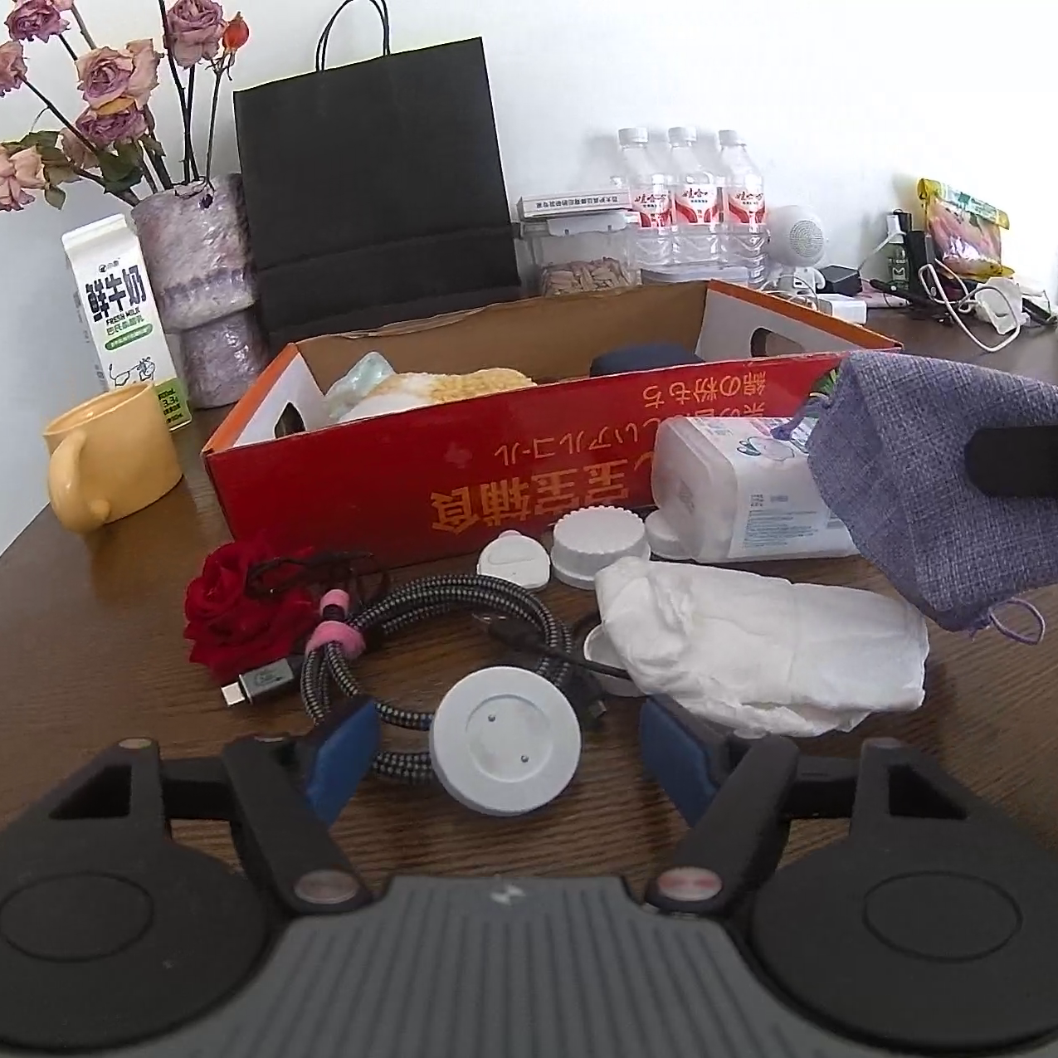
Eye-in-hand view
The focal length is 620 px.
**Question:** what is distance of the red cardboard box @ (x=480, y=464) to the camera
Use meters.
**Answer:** About 0.245m from the camera.

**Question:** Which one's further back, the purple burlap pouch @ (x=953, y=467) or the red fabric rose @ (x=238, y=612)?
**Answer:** The red fabric rose is deeper.

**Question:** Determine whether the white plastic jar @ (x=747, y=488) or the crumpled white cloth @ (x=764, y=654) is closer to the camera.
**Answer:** It's the crumpled white cloth.

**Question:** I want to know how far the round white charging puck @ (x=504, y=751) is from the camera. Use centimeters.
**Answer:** Maybe 15.4cm.

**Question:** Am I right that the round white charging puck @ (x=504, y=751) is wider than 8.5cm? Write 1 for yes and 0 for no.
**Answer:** 0

